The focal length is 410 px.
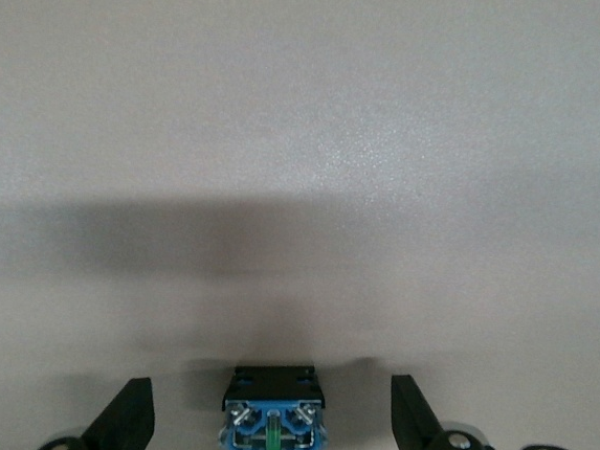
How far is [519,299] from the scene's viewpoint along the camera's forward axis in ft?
0.518

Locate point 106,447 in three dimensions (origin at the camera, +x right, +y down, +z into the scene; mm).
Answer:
(-55, 63, 112)

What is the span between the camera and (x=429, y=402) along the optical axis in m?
0.159

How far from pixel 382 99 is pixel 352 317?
0.083 meters

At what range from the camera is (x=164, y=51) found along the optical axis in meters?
0.145

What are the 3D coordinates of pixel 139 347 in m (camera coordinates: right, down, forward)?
(-0.061, 0.047, 0.152)

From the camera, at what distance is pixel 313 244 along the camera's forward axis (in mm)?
153

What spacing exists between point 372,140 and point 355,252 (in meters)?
0.042

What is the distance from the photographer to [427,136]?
15.2 cm

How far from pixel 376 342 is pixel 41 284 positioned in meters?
0.129

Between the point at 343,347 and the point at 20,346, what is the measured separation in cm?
12.3

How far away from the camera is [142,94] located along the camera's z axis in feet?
0.479

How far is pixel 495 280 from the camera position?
0.157 meters

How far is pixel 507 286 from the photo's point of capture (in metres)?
0.157

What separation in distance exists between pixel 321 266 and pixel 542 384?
0.336 feet

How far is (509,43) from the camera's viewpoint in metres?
0.151

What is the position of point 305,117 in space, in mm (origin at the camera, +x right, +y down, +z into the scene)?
(2, -39, 149)

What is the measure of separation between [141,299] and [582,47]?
0.624 feet
